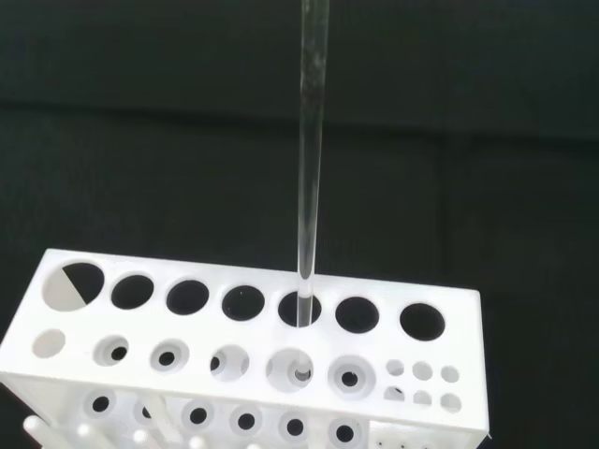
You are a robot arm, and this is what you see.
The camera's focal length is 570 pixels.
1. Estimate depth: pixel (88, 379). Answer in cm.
about 26.2 cm
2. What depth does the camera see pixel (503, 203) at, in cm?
about 43.4 cm
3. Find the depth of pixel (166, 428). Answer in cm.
about 30.4 cm
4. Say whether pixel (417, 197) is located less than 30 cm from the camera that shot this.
no
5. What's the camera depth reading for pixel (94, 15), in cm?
about 59.5 cm
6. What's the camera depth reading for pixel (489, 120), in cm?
about 49.0 cm
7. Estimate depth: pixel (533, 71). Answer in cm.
about 52.8 cm
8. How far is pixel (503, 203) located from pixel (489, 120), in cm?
about 9.2 cm
